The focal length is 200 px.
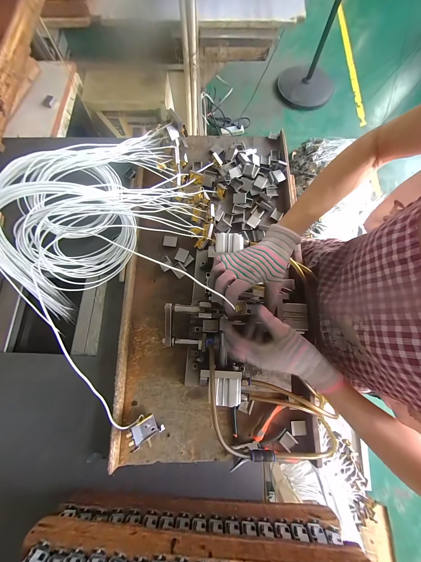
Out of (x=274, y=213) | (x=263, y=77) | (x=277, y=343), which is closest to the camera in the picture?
(x=277, y=343)

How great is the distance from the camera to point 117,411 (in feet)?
1.243

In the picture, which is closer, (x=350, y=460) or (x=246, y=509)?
(x=246, y=509)

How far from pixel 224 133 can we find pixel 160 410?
1746mm

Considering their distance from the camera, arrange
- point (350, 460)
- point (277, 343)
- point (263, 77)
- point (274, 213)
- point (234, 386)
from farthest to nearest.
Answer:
point (263, 77) → point (350, 460) → point (274, 213) → point (234, 386) → point (277, 343)

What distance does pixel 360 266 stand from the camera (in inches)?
10.57

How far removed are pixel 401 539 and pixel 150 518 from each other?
1466 millimetres

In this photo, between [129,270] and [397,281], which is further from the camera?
[129,270]

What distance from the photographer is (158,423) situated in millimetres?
391

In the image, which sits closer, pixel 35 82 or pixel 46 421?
pixel 46 421

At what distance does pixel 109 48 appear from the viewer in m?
0.758

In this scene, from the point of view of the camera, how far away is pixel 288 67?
162.7 cm

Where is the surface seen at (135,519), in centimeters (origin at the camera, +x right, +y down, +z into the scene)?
(-12.7, 40.1, 33.3)

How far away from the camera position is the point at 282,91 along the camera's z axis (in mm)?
1588

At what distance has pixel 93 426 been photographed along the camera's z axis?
0.427m

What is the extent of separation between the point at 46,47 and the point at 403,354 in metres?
1.269

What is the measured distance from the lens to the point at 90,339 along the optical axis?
0.456 meters

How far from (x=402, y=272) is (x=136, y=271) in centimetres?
44.4

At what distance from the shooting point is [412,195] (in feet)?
0.858

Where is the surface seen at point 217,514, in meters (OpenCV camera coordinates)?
(0.012, 0.410, 0.348)

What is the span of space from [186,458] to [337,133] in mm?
2305

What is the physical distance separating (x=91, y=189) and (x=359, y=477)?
1549 millimetres

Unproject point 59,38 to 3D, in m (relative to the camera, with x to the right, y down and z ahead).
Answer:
(-0.548, -0.878, 0.719)
